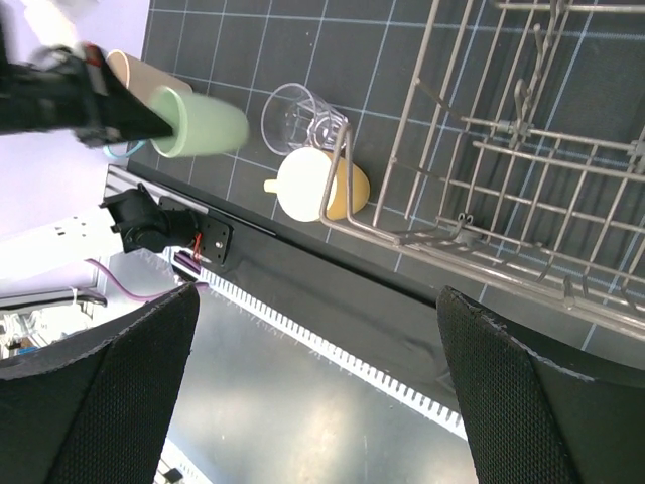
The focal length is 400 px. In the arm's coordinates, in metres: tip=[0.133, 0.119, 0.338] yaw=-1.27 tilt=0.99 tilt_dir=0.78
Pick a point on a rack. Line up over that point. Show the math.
Rack: pixel (583, 271)
Where the gripper would land: (497, 250)
Gap right in the image ≈ 0.078 m
Gap up in the image ≈ -0.017 m
Image right, in the arm's axes = (cos(yaw), sin(yaw)) = (cos(-1.27), sin(-1.27)) = (0.296, -0.955)
Image up, in the arm's axes = (-sin(yaw), cos(yaw)) = (0.955, 0.296)
Move = gap right × image right + gap up × image up = 0.078 × (0.296, -0.955) + (-0.017) × (0.955, 0.296) = (0.007, -0.080) m
Goal = tip + move = (0.133, 0.119) + (0.007, -0.080) = (0.140, 0.039) m
Length of the move = √(0.007² + (-0.080)²) = 0.080 m
Lined up to begin with (within 0.02 m)? 0.080 ≥ 0.02, so no
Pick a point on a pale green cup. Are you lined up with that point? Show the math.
Pale green cup: pixel (209, 126)
Where the gripper would land: (497, 250)
Gap right in the image ≈ -0.297 m
Gap up in the image ≈ 0.142 m
Image right, in the arm's axes = (cos(yaw), sin(yaw)) = (cos(-1.27), sin(-1.27)) = (0.296, -0.955)
Image up, in the arm's axes = (-sin(yaw), cos(yaw)) = (0.955, 0.296)
Move = gap right × image right + gap up × image up = -0.297 × (0.296, -0.955) + 0.142 × (0.955, 0.296) = (0.048, 0.326) m
Goal = tip + move = (0.133, 0.119) + (0.048, 0.326) = (0.181, 0.445) m
Length of the move = √(0.048² + 0.326²) = 0.330 m
Lined up (within 0.02 m)? 0.330 ≥ 0.02, so no
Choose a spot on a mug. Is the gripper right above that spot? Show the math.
Mug: pixel (298, 186)
Where the gripper would land: (497, 250)
Gap right in the image ≈ -0.189 m
Gap up in the image ≈ 0.069 m
Image right, in the arm's axes = (cos(yaw), sin(yaw)) = (cos(-1.27), sin(-1.27)) = (0.296, -0.955)
Image up, in the arm's axes = (-sin(yaw), cos(yaw)) = (0.955, 0.296)
Move = gap right × image right + gap up × image up = -0.189 × (0.296, -0.955) + 0.069 × (0.955, 0.296) = (0.010, 0.201) m
Goal = tip + move = (0.133, 0.119) + (0.010, 0.201) = (0.143, 0.320) m
Length of the move = √(0.010² + 0.201²) = 0.201 m
Lined up (within 0.02 m)? 0.201 ≥ 0.02, so no
